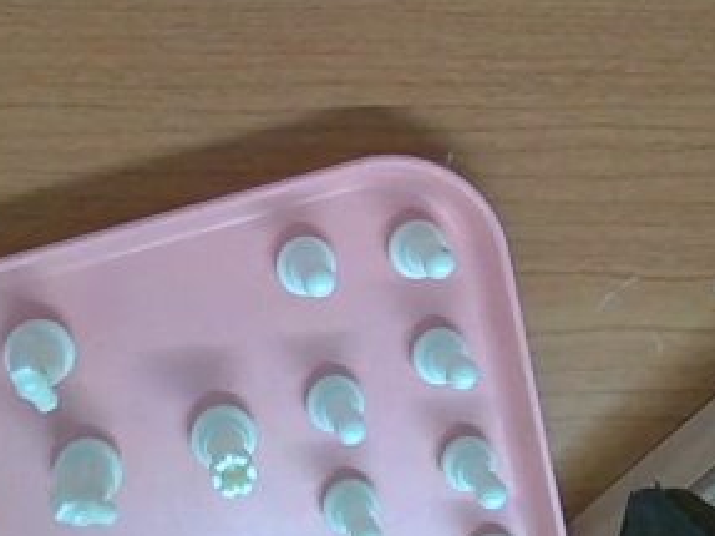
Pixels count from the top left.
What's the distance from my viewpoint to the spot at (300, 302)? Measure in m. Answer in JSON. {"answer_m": 0.265}
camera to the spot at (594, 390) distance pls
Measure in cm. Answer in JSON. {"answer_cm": 29.7}
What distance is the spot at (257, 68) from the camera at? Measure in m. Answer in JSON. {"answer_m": 0.250}
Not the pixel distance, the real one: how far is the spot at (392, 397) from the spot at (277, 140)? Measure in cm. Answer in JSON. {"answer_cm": 7.9}
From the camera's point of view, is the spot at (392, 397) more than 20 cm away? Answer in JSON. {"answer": true}
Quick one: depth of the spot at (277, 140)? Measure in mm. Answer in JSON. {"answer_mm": 256}
